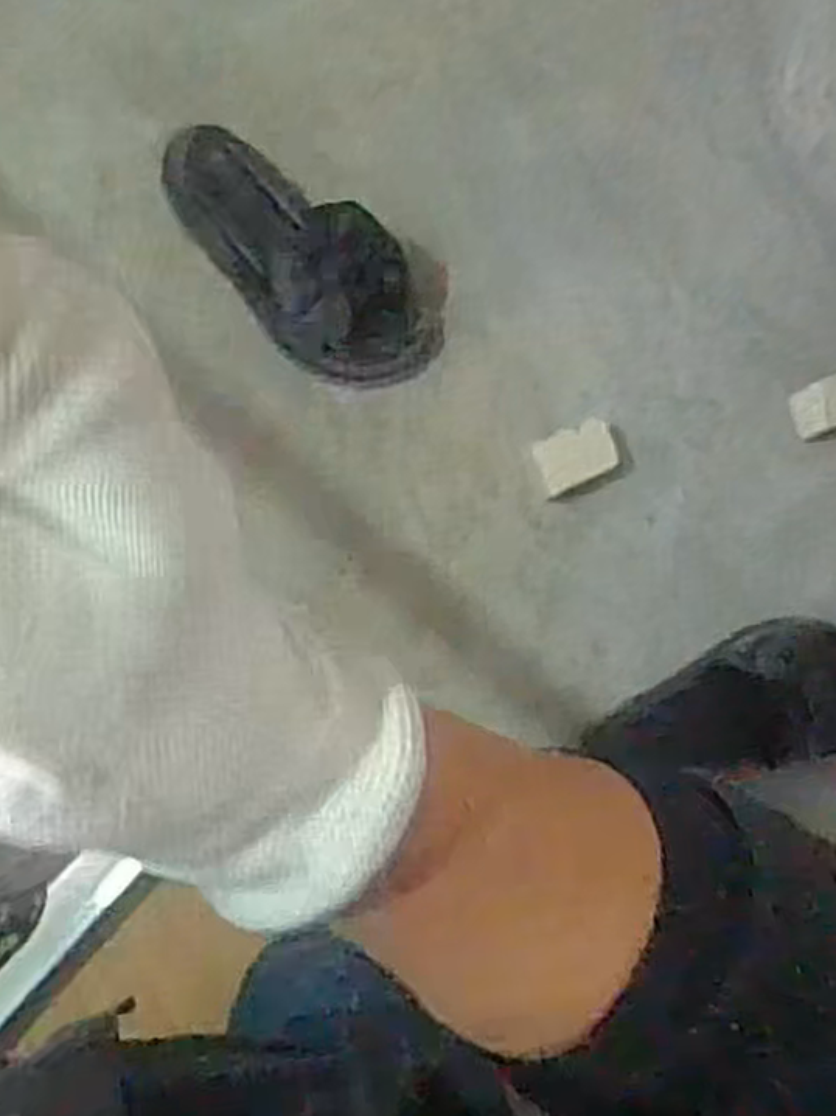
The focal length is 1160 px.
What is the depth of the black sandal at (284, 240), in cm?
86.5
